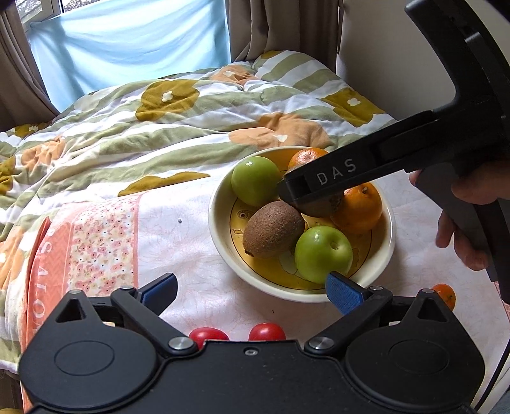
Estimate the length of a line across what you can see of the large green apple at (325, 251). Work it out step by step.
Physical span ≈ 5.1 cm
Endpoints: (295, 264), (349, 242)
Span in the image = √((349 - 295)² + (264 - 242)²) = 58 px
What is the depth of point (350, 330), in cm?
6.6
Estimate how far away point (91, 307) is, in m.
0.072
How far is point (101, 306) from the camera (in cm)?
8.0
